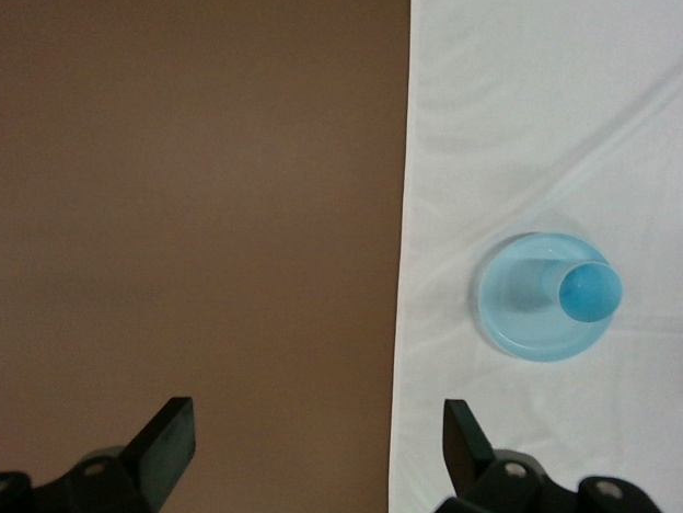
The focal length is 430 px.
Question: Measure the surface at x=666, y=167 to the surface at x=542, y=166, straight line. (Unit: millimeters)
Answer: About 158 millimeters.

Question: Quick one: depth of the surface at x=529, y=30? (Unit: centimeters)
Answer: Roughly 54.9 centimeters from the viewpoint.

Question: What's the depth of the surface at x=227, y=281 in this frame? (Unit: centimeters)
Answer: I'd estimate 64.5 centimeters.

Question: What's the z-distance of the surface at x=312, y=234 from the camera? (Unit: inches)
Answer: The camera is 24.4 inches from the surface at x=312, y=234.

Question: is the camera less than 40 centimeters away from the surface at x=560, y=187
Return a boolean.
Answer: False

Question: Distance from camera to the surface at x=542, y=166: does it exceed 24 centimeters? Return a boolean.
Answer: True

